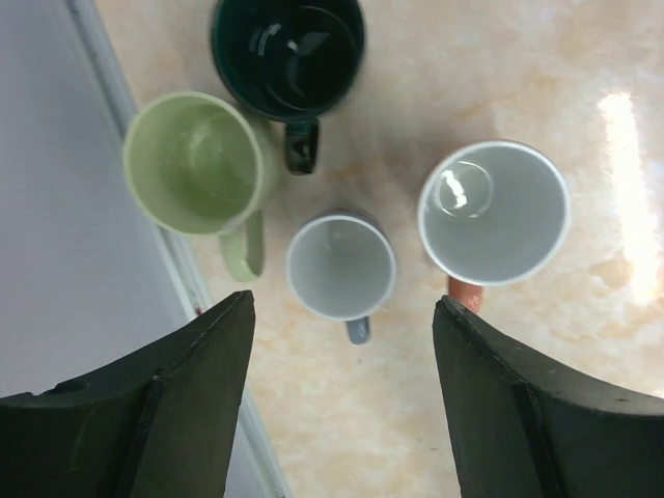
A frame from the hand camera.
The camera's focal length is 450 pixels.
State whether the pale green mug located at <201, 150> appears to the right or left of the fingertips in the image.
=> left
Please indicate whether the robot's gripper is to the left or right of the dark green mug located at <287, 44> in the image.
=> right
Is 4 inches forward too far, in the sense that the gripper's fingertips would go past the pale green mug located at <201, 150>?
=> nope
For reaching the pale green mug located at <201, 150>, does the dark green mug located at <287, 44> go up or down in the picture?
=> down
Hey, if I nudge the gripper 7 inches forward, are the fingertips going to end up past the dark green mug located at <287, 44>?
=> nope
